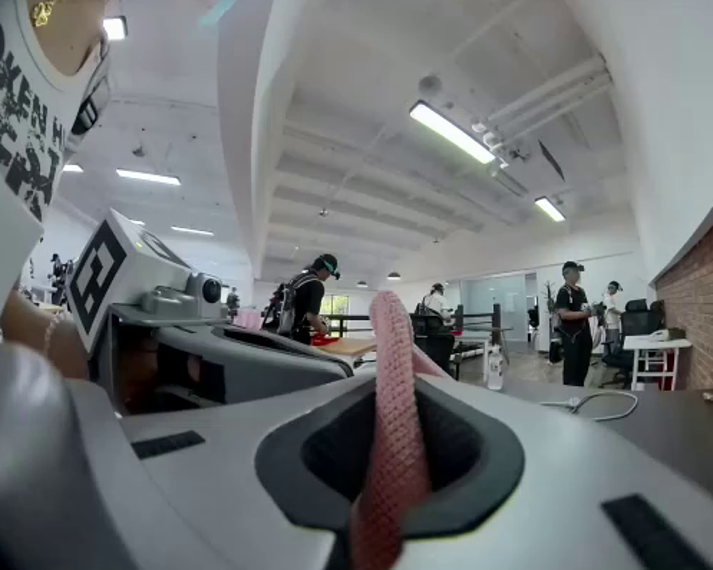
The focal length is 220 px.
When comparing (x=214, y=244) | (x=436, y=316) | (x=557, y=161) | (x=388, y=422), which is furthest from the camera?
(x=214, y=244)

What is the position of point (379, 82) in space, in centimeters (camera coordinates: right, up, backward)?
(15.1, 213.4, -173.1)

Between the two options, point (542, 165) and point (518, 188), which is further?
point (518, 188)

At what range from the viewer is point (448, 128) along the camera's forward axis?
1714mm

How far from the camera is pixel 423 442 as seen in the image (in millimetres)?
75

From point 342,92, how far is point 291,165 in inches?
69.37

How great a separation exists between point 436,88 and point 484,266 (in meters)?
5.06

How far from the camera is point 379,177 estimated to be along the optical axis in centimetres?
376.6

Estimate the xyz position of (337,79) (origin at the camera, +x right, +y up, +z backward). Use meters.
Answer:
(-0.299, 2.162, -1.757)

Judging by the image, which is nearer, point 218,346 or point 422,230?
point 218,346

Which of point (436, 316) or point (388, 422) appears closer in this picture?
point (388, 422)

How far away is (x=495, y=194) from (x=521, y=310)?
3.32 meters

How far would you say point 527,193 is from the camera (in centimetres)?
249.5

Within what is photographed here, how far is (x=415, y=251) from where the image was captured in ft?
20.06

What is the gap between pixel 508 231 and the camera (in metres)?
4.95

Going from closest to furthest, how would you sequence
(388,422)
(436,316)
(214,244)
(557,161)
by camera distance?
(388,422), (436,316), (557,161), (214,244)

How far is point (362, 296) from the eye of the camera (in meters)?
5.93

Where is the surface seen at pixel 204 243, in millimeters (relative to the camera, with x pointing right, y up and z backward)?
(-4197, 1046, -5432)

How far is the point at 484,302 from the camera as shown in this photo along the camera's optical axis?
5.39m

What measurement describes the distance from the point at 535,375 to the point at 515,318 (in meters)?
2.44

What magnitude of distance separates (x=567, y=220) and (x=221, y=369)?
613.9cm

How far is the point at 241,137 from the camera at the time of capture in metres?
1.28

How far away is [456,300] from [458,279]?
62.5 cm
